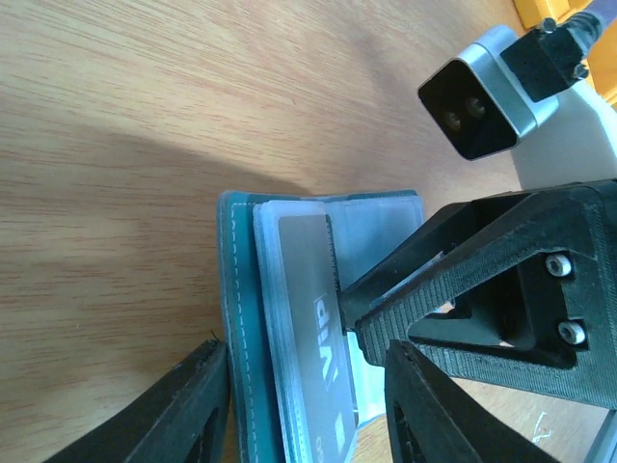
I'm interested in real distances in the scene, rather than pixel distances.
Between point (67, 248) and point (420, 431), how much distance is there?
0.096 meters

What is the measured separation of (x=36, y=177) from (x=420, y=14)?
25.2 cm

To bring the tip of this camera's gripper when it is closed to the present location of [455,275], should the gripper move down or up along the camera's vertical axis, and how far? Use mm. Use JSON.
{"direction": "up", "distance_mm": 19}

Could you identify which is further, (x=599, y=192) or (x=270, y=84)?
(x=270, y=84)

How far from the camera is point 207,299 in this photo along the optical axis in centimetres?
12.5

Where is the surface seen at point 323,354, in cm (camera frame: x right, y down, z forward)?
(0.6, 4.0, 12.1)

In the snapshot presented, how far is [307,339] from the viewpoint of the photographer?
4.36 inches

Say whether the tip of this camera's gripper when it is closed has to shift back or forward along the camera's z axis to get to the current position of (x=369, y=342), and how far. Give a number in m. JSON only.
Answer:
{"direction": "forward", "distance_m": 0.024}

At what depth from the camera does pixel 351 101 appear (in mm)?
191

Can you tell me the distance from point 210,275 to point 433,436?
8.4cm

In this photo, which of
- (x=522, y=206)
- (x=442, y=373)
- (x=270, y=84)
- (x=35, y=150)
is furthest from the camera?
(x=270, y=84)

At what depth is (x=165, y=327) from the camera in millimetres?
115

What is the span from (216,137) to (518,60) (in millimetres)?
107

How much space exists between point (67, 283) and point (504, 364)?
128 mm

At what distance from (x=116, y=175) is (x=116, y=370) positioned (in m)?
0.055

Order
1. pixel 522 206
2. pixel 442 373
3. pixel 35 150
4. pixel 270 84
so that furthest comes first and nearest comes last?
1. pixel 270 84
2. pixel 522 206
3. pixel 35 150
4. pixel 442 373

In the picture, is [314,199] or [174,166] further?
[314,199]

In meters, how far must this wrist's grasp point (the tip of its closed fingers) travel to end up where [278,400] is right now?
0.013

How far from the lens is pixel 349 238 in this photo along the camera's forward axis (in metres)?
0.153

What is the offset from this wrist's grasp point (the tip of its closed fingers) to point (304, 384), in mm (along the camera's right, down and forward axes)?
(-1, 10, 9)

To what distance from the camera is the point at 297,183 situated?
15.9cm

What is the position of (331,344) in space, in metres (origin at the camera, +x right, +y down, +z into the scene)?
(0.009, 0.039, 0.128)

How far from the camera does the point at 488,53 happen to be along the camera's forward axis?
13.0cm

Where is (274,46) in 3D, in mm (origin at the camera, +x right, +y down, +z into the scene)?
(-13, -76, 158)

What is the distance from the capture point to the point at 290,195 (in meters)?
0.149

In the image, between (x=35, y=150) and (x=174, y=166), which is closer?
(x=35, y=150)

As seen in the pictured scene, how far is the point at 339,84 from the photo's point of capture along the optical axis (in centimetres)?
18.5
